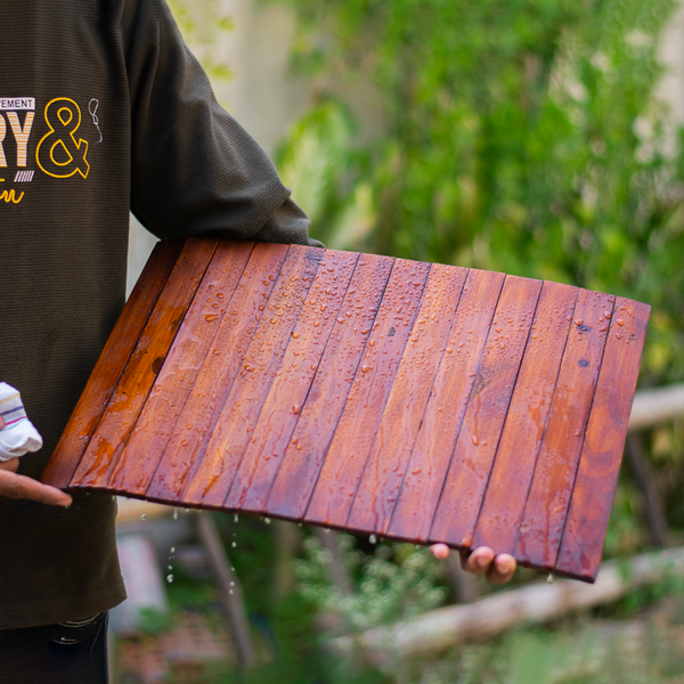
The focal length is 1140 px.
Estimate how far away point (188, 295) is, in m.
1.24
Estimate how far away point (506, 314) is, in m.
1.19
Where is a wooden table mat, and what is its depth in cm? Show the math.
Pixel: (367, 398)
Opposite edges: (94, 371), (627, 421)
Size in pixels = √((627 - 94)² + (421 - 371)²) = 535 px
Physical size ≈ 54.0 cm
Depth = focal length × physical size / size in pixels = 1140 × 54.0 / 535 = 115.1 cm
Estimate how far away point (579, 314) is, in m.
1.19
